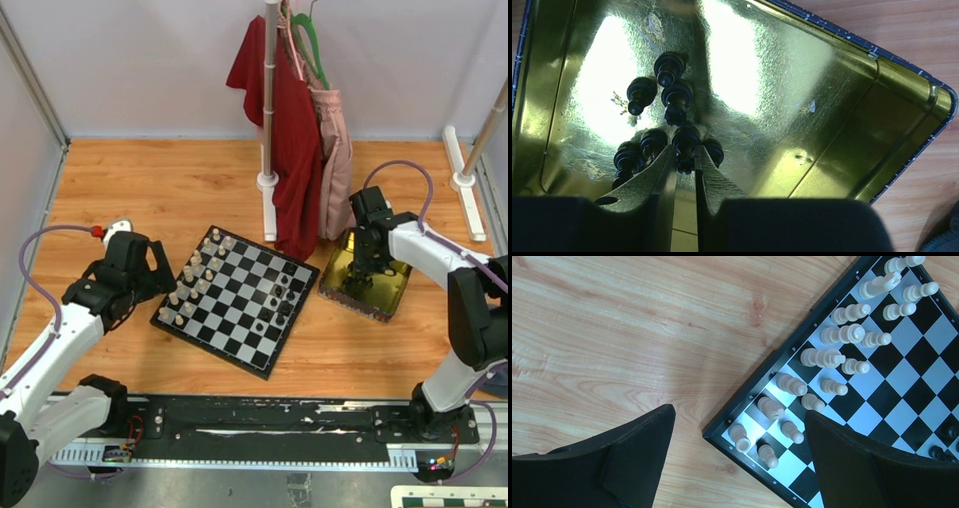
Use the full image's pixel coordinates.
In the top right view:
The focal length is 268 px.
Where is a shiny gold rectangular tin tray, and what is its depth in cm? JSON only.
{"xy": [735, 62], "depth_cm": 14.8}
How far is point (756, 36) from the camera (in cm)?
14.2
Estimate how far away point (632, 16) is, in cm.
13.5
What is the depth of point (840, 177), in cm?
15.6
